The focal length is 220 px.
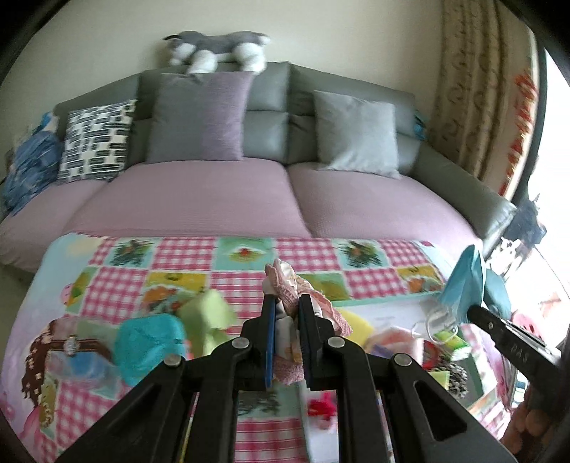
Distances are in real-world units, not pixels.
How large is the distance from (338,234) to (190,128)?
0.67 m

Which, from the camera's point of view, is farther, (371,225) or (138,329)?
(371,225)

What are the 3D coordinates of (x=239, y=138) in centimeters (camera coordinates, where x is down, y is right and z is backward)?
(-42.6, -17.5, -78.4)

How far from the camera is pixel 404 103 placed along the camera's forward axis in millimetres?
958

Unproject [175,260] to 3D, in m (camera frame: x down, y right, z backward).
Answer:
(0.030, -0.208, -0.386)

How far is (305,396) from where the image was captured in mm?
228

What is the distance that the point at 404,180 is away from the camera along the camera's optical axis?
911 millimetres

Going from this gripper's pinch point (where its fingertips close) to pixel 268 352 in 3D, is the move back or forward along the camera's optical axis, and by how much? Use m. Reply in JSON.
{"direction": "back", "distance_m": 0.059}

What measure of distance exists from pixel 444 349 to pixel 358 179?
27.62 inches

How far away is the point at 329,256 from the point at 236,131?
24.76 inches

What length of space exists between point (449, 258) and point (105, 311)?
81.3cm

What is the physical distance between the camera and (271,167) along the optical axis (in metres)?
0.84

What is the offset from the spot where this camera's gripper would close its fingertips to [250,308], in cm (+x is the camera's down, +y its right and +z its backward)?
(6.5, -5.2, -20.5)

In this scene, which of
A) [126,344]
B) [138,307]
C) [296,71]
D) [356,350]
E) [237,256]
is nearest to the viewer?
[356,350]

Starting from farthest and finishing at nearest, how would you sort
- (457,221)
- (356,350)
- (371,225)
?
(457,221), (371,225), (356,350)

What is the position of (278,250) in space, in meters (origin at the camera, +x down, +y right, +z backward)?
(0.010, -0.011, -0.443)

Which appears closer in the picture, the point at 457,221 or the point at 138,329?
the point at 138,329

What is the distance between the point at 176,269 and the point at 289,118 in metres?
0.87

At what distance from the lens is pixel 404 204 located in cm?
70.3

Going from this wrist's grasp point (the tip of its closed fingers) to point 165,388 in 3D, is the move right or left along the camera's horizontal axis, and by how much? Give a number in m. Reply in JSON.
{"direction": "left", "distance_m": 0.036}

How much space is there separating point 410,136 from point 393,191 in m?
0.59

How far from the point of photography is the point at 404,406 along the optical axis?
0.04m

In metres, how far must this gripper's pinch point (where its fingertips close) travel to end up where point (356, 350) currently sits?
0.07

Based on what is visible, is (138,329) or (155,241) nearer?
(138,329)

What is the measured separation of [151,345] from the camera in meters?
0.18

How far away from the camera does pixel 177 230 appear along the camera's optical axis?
0.47m

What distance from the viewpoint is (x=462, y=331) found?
0.30m
